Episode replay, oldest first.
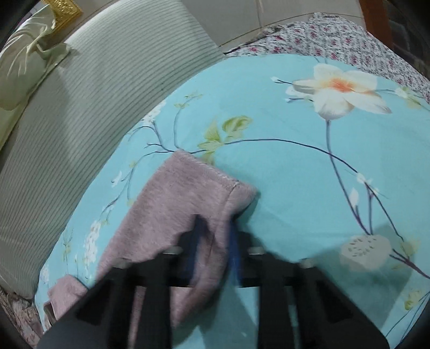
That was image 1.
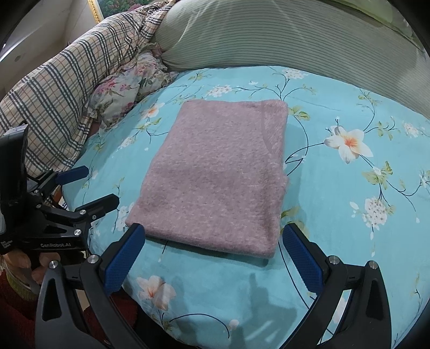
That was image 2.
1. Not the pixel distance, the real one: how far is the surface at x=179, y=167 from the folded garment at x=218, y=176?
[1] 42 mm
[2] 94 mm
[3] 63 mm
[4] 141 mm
3
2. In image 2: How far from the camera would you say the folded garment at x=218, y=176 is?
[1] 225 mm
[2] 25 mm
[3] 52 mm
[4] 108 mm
1
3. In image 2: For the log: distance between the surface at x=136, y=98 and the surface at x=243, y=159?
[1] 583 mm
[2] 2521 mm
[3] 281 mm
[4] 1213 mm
1
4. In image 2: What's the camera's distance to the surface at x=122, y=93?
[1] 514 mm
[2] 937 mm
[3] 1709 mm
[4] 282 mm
1
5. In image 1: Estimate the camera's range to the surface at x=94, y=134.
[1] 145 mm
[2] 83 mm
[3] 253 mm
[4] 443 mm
4
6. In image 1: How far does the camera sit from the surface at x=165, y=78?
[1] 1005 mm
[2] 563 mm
2
